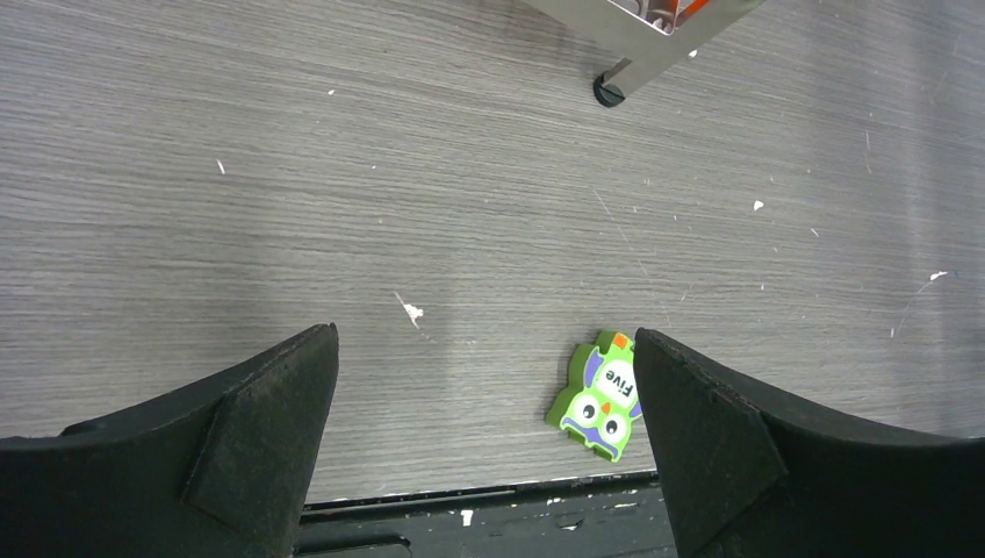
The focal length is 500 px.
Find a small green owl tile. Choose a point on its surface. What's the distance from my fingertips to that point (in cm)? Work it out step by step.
Where the fingertips would meet: at (483, 342), depth ≈ 14.9 cm
Small green owl tile: at (592, 413), depth ≈ 29.7 cm
Forward = object depth − fingertip depth = 29.7 − 14.9 = 14.8 cm
Right of the fingertips ≈ 6.2 cm
Down from the fingertips ≈ 6.0 cm
Distance = √(forward² + right² + down²) = √(14.8² + 6.2² + 6.0²) = 17.1 cm
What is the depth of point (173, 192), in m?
0.240
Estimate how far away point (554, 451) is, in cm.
30.6
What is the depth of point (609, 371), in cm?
30.2
